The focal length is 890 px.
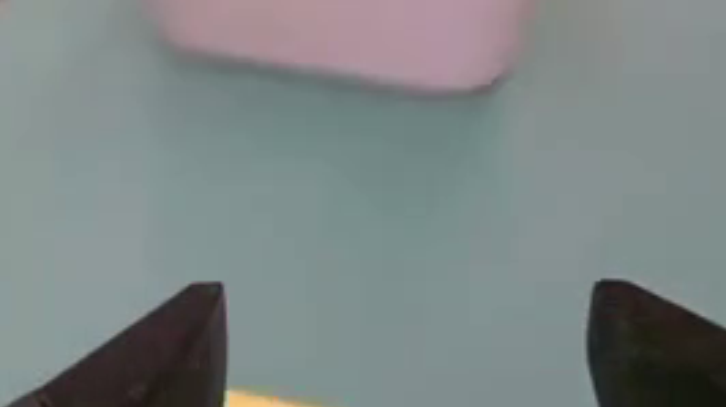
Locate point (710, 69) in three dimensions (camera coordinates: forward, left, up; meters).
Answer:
(0.313, -0.121, 0.047)

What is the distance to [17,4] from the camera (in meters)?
0.333

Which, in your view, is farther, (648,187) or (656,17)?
(656,17)

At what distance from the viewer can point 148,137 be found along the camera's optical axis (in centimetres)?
28.0

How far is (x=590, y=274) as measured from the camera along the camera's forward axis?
24.4cm

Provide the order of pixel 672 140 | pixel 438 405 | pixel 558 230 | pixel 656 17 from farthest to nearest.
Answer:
1. pixel 656 17
2. pixel 672 140
3. pixel 558 230
4. pixel 438 405

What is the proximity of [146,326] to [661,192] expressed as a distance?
0.210m

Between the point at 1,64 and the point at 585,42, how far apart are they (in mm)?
211

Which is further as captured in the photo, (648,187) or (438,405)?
(648,187)

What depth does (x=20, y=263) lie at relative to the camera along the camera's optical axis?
24.0 centimetres

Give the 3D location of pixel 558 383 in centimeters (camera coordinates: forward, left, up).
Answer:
(21.9, -4.7, -4.3)

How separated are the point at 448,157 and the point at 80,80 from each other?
5.11 inches

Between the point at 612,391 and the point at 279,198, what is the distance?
0.172 metres

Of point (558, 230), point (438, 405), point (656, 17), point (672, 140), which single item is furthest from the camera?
point (656, 17)

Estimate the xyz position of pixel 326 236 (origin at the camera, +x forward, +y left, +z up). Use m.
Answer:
(0.251, 0.011, -0.009)

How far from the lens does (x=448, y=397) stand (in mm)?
215

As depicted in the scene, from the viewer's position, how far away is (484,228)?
0.256 meters

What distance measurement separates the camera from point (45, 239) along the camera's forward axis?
247 millimetres

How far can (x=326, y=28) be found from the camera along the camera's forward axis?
264mm

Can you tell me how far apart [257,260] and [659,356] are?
0.166 m

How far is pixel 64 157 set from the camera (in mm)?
272

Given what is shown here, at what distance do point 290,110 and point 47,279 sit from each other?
97mm
